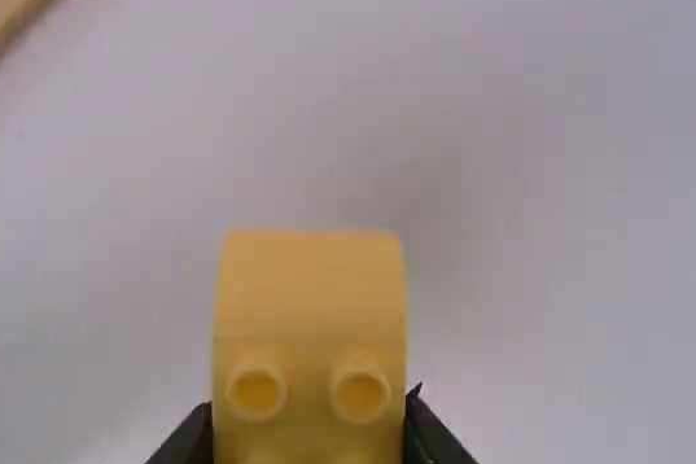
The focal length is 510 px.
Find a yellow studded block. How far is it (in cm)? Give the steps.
Pixel: (309, 346)
Edges: (212, 374), (404, 376)
Apparent size = sqrt((404 - 212)^2 + (376 - 374)^2) = 192 px
Actual size: about 3.1 cm
Depth = focal length * actual size / apparent size = 510 * 3.1 / 192 = 8.2 cm
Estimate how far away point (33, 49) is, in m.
0.219
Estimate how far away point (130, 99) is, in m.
0.211
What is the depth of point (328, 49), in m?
0.193
